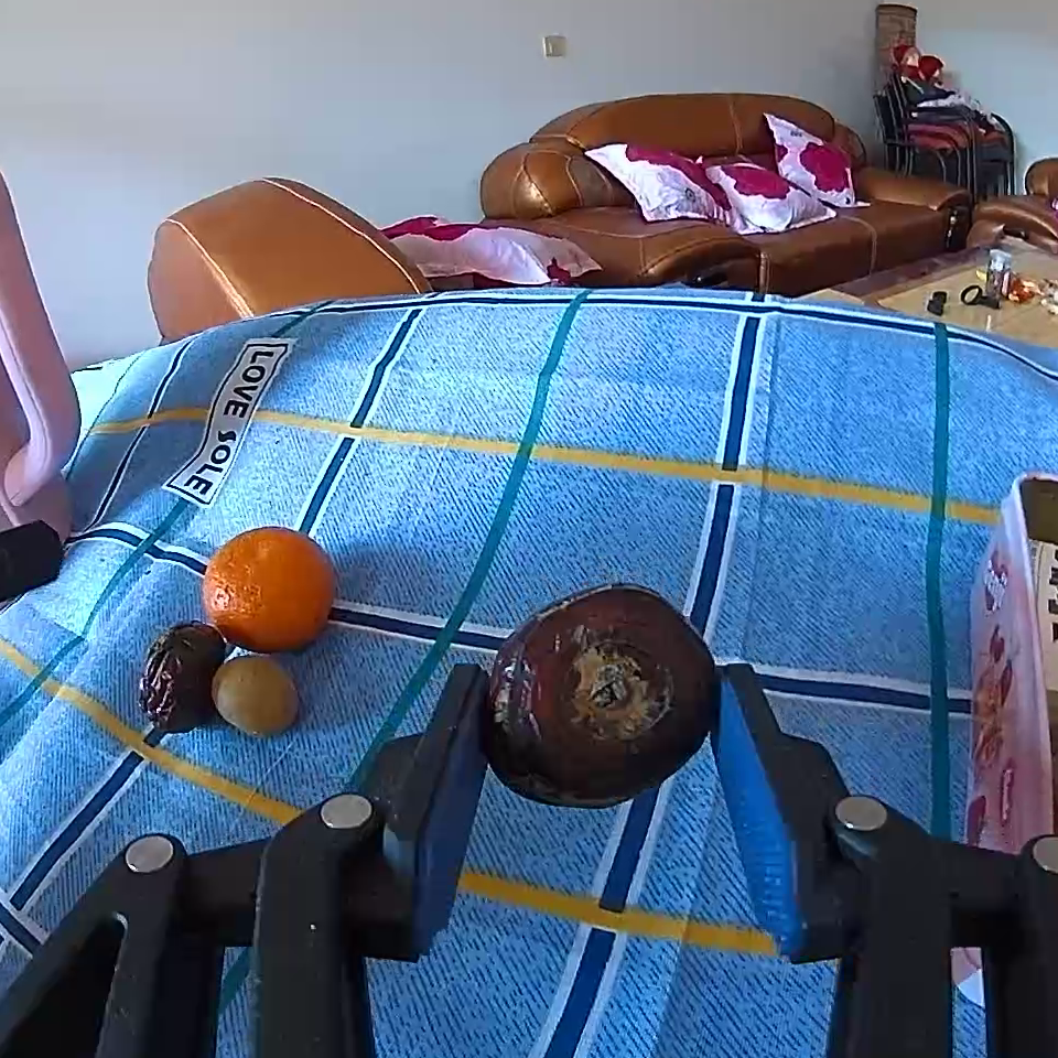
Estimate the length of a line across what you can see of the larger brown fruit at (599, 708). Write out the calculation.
Real span ≈ 3.4 cm
Endpoints: (547, 608), (642, 791)
Span in the image = √((642 - 547)² + (791 - 608)²) = 206 px
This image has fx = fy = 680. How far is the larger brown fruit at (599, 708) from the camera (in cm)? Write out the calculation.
Distance from the camera = focal length · real span / span in the image = 680 · 3.4 / 206 = 11.2 cm
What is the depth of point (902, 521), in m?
0.227
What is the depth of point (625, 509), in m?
0.246
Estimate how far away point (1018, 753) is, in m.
0.121
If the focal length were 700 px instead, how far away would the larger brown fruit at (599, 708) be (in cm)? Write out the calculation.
Distance from the camera = focal length · real span / span in the image = 700 · 3.4 / 206 = 11.6 cm
